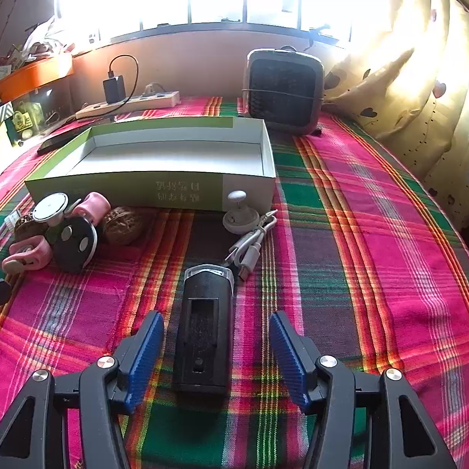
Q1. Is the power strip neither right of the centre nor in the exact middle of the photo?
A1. yes

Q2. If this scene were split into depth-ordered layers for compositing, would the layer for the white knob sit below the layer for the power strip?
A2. no

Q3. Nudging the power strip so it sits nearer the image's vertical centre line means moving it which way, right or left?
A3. right

